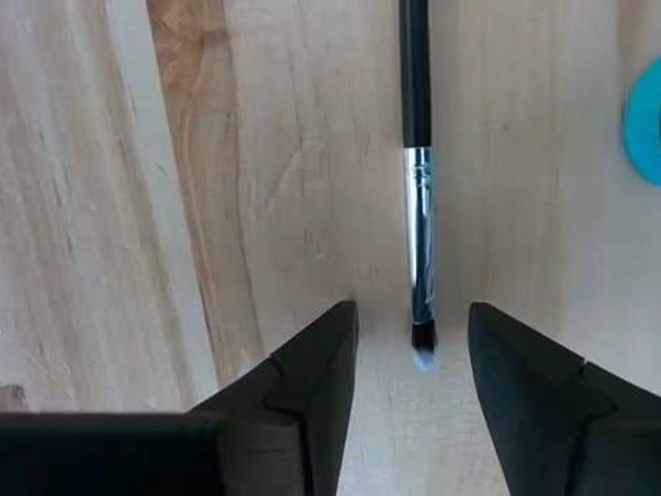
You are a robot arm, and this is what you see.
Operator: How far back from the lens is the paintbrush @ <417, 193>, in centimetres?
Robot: about 9.9 cm
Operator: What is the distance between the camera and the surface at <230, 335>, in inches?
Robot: about 4.2 in
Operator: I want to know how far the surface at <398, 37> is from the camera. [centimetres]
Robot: about 9.4 cm
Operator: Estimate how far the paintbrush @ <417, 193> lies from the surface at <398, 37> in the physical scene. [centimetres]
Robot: about 3.3 cm
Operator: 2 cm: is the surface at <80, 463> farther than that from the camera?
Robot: yes
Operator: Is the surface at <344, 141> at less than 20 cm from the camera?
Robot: yes
